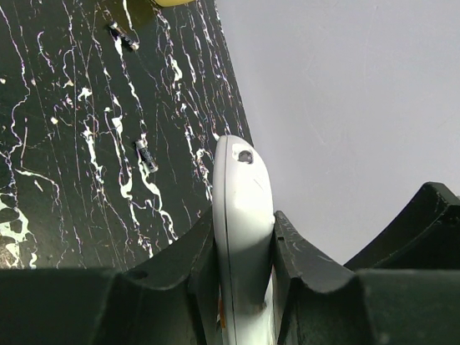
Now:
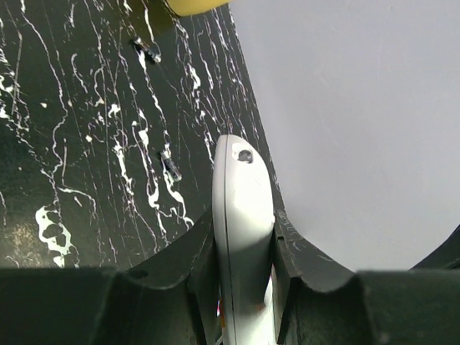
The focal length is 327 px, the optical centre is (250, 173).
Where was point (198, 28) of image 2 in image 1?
[181, 21]
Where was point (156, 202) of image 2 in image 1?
[129, 193]
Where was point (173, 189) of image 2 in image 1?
[148, 180]
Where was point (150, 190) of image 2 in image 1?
[123, 180]
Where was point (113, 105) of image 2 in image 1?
[84, 89]
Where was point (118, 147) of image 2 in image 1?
[87, 132]
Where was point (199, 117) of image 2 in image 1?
[180, 109]
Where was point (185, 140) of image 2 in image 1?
[164, 132]
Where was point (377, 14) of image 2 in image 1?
[363, 13]
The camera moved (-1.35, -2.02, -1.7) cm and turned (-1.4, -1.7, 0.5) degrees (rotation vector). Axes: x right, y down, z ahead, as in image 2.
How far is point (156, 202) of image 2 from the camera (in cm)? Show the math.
Match in image 1: (129, 193)
Lens distortion: small
Without the rotation = (129, 193) rotated by (1.4, 1.7, -0.5) degrees = (140, 186)
Disparity in x = 140 - 156 = -16 px
Pixels from centre = 140 - 250 = -110 px
Depth = (focal length * move right - pixels from centre * move ahead) / disparity = (327 * (-1.35) - (-110) * (-1.7)) / (-16) = (-441.45 - 187) / (-16) = -628.45 / (-16) = 39.3 cm
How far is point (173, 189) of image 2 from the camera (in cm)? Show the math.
Match in image 1: (148, 180)
Lens distortion: small
Without the rotation = (148, 180) rotated by (1.4, 1.7, -0.5) degrees = (159, 173)
Disparity in y = 173 - 189 = -16 px
Pixels from centre = 173 - 173 = 0 px
Depth = (focal length * move down - pixels from centre * move ahead) / disparity = (327 * (-2.02) - 0 * (-1.7)) / (-16) = (-660.54 - 0) / (-16) = -660.54 / (-16) = 41.3 cm
